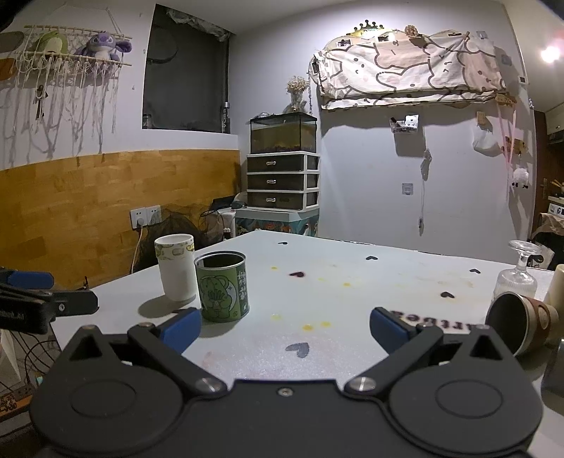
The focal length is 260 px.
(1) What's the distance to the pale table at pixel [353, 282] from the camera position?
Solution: About 18.5 in
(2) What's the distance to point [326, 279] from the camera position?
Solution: About 19.1 in
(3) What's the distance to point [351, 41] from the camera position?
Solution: About 40.9 in
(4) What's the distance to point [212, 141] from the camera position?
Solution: About 54.6 in
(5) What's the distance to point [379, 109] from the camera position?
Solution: About 43.0 in
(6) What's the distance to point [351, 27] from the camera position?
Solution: About 40.1 in
